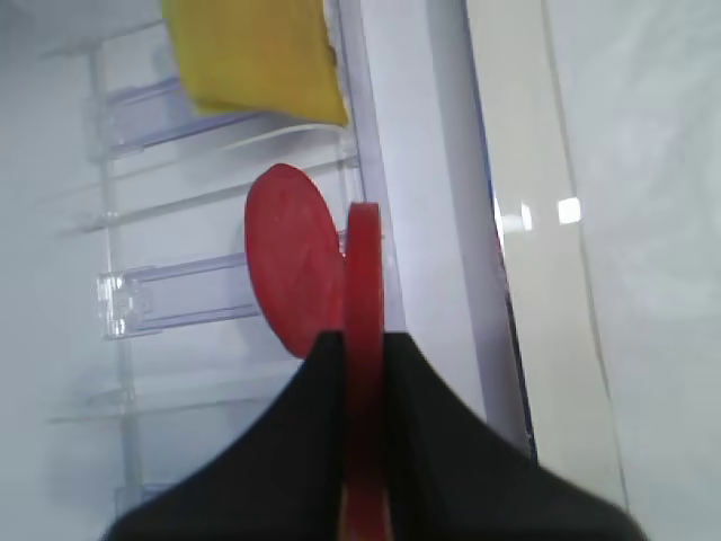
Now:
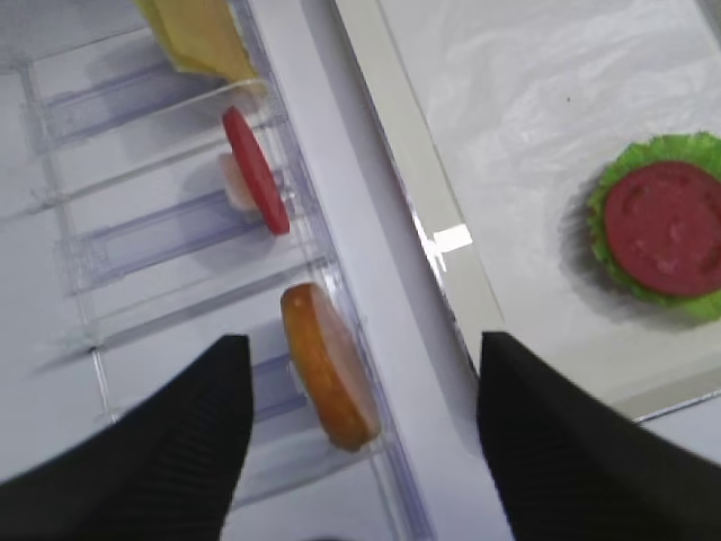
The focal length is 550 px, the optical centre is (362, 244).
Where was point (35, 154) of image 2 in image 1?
[93, 161]
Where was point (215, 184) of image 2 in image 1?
hidden
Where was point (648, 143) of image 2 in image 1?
out of view
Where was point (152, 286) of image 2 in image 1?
[190, 351]
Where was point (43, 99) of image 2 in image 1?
[106, 93]
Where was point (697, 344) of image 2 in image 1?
out of view
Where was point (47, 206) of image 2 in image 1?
[99, 226]
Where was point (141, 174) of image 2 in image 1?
[195, 205]
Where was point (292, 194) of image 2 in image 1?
hidden
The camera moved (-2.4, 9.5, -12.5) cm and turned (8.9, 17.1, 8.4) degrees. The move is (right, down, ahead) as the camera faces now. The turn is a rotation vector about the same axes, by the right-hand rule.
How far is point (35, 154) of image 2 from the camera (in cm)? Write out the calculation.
Match in image 1: (93, 161)
Lens distortion: small
Corrected for the turn = (93, 161) rotated by (-8.9, -17.1, -8.4) degrees = (-156, 301)
Disparity in x = -156 − 35 = -191 px
Pixels from centre = -156 − 362 = -518 px
Depth = (focal length × move right − pixels from centre × move ahead) ÷ disparity = (550 × (-2.4) − (-518) × (-12.5)) ÷ (-191) = (-1320 − 6475) ÷ (-191) = -7795 ÷ (-191) = 40.8 cm
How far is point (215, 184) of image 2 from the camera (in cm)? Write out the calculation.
Match in image 1: hidden, so can't triangulate
Depth ≈ 39.1 cm
